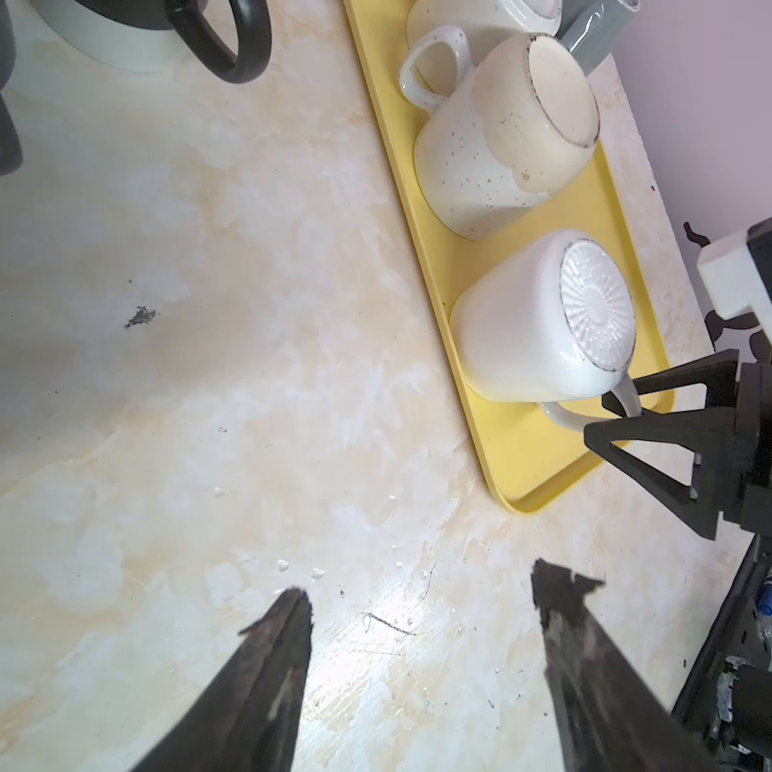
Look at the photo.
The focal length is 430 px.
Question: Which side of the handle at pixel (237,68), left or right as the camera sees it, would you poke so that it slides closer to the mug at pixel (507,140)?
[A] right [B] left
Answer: B

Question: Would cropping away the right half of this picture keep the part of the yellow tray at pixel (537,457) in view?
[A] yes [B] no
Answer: B

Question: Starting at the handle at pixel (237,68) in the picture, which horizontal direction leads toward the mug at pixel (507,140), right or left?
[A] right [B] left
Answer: A

